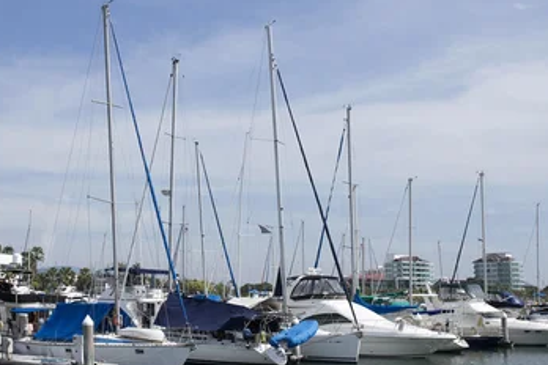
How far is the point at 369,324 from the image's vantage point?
1928 inches

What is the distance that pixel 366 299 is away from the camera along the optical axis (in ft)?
230

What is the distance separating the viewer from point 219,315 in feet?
146

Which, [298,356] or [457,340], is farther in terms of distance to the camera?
[457,340]

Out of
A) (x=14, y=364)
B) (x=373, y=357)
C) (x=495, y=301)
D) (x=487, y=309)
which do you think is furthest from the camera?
(x=495, y=301)

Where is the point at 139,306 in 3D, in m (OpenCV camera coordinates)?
(-7.83, 7.19, 49.33)

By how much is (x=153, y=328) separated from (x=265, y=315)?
6.28 meters

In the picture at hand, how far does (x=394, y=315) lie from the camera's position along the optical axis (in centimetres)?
6042

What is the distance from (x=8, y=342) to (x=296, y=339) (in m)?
14.6

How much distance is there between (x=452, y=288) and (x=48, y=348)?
36.3 meters

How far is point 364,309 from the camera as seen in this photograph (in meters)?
51.8

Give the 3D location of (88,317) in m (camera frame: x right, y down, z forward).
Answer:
(-9.06, 6.60, 41.49)

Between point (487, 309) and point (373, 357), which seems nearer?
point (373, 357)

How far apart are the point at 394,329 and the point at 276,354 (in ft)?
30.8

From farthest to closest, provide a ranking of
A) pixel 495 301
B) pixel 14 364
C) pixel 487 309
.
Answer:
pixel 495 301, pixel 487 309, pixel 14 364

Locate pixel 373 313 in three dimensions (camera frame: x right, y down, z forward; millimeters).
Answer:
(5991, 7899, 51422)

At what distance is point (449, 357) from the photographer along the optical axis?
169 ft

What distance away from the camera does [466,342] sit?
56631 millimetres

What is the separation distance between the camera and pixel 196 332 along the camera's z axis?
4490 cm

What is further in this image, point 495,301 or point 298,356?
point 495,301

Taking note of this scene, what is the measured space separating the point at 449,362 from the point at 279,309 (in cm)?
1017

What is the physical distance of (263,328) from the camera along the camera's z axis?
4553 cm

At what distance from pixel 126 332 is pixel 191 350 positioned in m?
3.76
